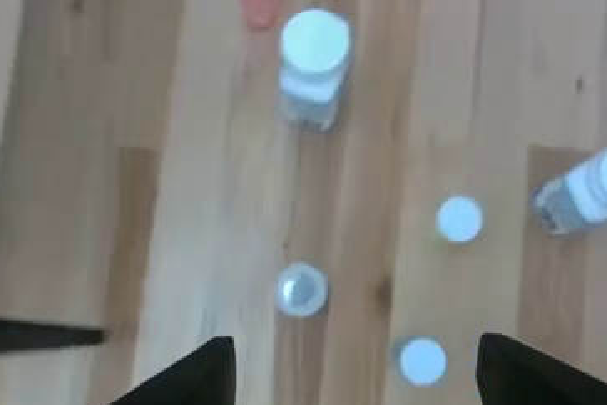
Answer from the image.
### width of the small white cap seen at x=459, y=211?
approx. 0.026 m

